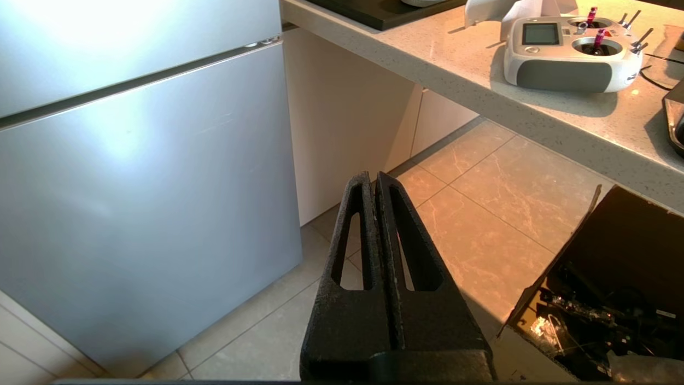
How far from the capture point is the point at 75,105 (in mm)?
514

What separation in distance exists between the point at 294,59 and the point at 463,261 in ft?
2.825

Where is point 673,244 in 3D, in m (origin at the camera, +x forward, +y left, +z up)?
(0.858, -0.826, -0.130)

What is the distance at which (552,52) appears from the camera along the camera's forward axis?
412mm

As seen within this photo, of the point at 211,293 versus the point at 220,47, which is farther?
the point at 211,293

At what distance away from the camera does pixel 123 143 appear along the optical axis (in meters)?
0.585

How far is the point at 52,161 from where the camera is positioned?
528 millimetres

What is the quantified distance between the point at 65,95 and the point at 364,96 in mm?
729

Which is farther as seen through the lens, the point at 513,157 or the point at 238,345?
the point at 513,157

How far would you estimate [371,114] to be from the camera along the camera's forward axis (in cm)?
111.6

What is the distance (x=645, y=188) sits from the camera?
353 millimetres

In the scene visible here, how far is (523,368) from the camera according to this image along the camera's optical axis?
0.964 m

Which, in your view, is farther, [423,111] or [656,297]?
[423,111]

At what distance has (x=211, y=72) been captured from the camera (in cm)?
62.1

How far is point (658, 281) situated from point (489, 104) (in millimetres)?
902

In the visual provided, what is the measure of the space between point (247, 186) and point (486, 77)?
571 millimetres

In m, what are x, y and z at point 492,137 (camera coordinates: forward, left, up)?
(1.675, -0.723, 0.263)
